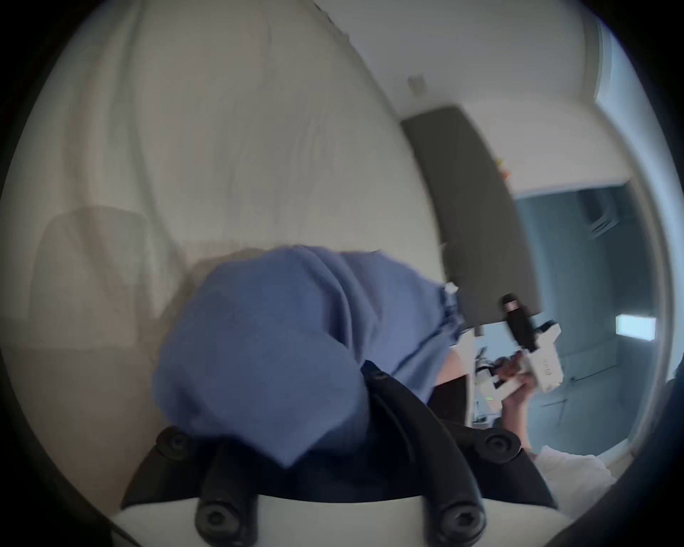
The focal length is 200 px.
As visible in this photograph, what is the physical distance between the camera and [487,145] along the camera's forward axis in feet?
2.737

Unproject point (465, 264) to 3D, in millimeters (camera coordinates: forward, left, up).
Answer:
(886, -608, 49)

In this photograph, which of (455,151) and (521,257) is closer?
(521,257)

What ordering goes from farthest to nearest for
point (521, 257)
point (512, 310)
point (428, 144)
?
point (428, 144)
point (521, 257)
point (512, 310)

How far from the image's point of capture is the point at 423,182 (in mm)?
1018

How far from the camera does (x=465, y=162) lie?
0.909 m

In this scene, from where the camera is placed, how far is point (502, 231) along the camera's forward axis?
2.580ft

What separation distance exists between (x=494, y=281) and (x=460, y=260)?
0.206 m

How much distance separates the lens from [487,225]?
2.731 feet

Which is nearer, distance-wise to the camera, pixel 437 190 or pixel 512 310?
pixel 512 310

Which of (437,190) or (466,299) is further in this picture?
(437,190)

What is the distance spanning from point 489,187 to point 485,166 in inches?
5.55

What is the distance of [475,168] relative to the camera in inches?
34.52

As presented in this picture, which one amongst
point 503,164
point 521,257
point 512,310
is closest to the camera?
point 512,310

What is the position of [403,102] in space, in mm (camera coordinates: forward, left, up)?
(1054, -431, 1217)

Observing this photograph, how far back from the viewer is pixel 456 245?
0.922 metres

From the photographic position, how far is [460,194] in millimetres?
924

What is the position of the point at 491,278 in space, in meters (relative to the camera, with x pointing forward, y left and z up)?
(0.806, -0.715, -0.018)

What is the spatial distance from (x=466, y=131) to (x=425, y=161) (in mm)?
368

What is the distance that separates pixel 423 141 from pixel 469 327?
1146 mm

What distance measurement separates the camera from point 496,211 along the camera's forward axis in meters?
0.810

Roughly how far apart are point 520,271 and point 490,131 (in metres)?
0.929

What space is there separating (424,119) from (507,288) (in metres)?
1.212
